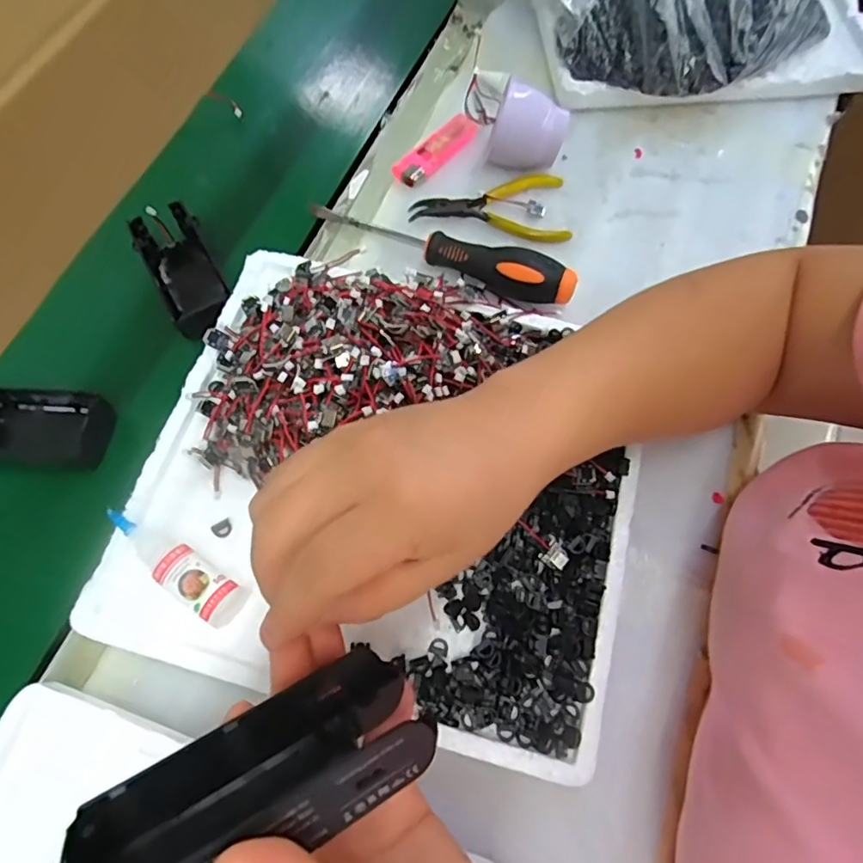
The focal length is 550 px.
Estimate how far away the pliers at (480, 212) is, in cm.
40.9
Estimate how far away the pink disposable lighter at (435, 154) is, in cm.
42.8
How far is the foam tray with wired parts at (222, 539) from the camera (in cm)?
30.6
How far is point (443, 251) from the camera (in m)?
0.374
